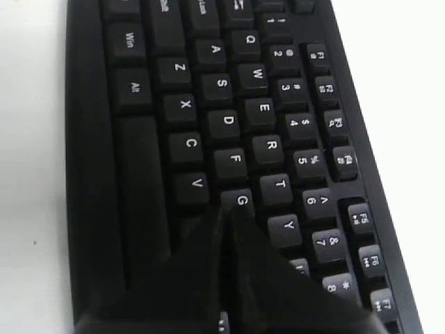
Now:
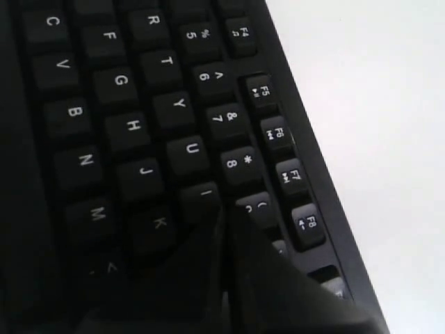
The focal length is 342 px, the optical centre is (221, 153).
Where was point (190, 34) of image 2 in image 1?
[301, 159]
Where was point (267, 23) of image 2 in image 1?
[367, 150]
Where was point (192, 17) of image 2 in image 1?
[303, 142]
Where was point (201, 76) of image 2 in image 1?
[309, 201]
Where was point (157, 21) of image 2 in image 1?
[274, 146]
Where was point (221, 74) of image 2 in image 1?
[325, 200]
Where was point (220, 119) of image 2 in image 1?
[323, 244]
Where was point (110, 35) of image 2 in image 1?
[236, 157]
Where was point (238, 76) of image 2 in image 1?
[339, 200]
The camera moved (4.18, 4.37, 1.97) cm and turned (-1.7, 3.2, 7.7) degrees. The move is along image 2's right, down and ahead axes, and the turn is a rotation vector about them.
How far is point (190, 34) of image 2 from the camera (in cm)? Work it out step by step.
Match in image 1: (301, 159)
Lens distortion: small
Without the rotation = (301, 159) rotated by (1.7, -3.2, -7.7) degrees = (281, 139)
Parallax in y = 139 - 34 = 105 px
Pixels from centre = 139 - 153 = -14 px
Depth = (focal length * move down - pixels from centre * move ahead) / parallax = (342 * 4.37 - (-14) * 1.97) / 105 = (1494.54 - (-27.58)) / 105 = 1522.12 / 105 = 14.5 cm
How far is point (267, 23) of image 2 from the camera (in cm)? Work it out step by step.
Match in image 1: (367, 150)
Lens distortion: small
Without the rotation = (367, 150) rotated by (1.7, -3.2, -7.7) degrees = (343, 122)
Parallax in y = 122 - 23 = 99 px
Pixels from centre = 122 - 153 = -31 px
Depth = (focal length * move down - pixels from centre * move ahead) / parallax = (342 * 4.37 - (-31) * 1.97) / 99 = (1494.54 - (-61.07)) / 99 = 1555.61 / 99 = 15.7 cm
